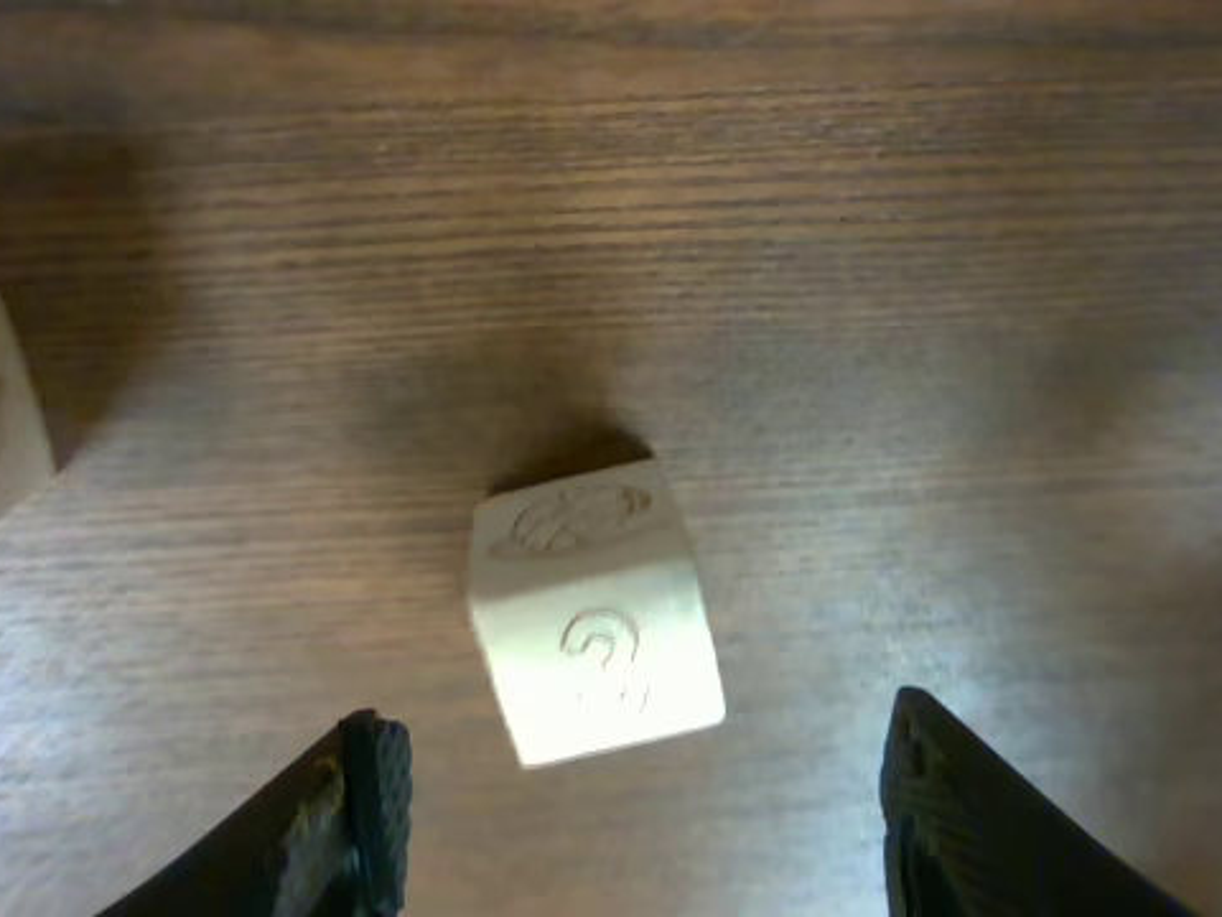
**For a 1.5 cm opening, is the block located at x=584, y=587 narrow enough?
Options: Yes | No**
No

